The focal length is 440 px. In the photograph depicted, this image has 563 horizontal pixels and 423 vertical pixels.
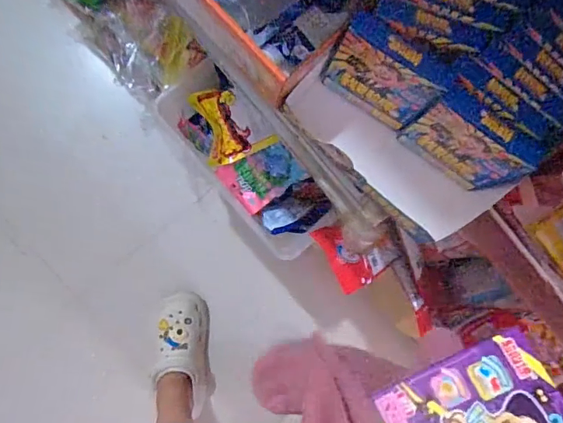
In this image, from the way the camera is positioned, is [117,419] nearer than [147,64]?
No

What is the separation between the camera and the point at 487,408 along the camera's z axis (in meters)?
0.235

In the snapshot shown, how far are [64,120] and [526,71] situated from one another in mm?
678

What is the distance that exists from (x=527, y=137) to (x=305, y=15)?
0.210 metres

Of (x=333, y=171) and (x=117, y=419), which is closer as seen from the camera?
(x=333, y=171)

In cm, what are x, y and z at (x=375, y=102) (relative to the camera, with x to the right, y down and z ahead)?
(8.2, -9.5, 38.5)

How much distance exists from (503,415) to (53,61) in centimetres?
74.9

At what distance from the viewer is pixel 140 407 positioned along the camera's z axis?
100.5 cm

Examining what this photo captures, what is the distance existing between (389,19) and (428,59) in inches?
1.60

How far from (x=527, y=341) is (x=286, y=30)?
535 millimetres

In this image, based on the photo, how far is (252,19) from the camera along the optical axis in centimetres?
38.4

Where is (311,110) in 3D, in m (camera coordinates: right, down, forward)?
(0.027, -0.092, 0.404)

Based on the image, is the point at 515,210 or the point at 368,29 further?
the point at 515,210

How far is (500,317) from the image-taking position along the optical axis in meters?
0.636

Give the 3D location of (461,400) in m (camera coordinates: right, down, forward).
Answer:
(0.097, 0.102, 0.238)

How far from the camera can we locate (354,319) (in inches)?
35.94

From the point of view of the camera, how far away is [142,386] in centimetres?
101.7

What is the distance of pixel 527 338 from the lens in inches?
24.34

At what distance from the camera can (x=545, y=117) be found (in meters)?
0.332

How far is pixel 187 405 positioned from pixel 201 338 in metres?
0.122

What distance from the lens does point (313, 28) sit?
1.293 feet

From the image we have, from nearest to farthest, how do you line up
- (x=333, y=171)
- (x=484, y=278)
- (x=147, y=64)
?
(x=333, y=171), (x=484, y=278), (x=147, y=64)

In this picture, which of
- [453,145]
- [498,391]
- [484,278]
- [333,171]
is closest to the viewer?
[498,391]
